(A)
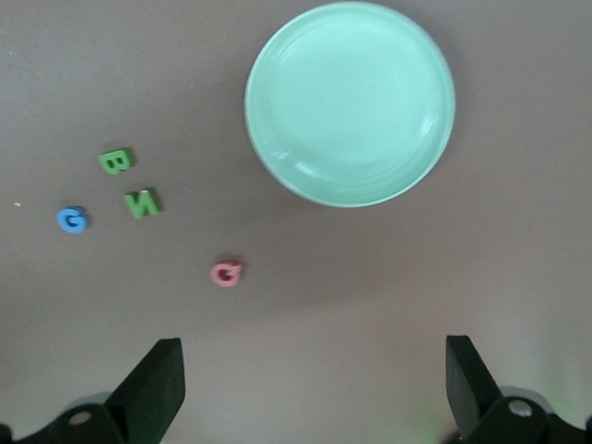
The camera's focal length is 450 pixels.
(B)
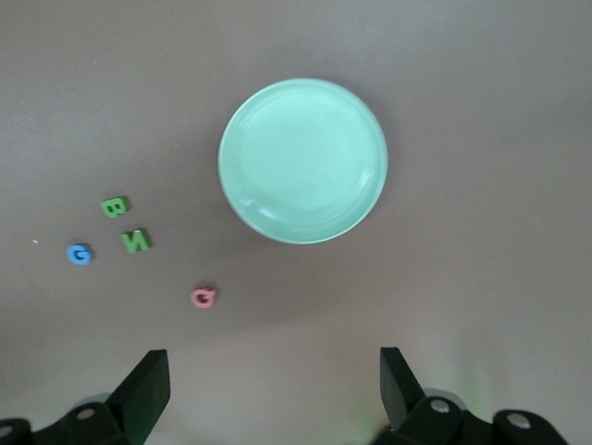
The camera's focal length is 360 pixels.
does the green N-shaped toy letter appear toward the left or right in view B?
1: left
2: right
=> 1
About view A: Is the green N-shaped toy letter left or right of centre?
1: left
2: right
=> 1
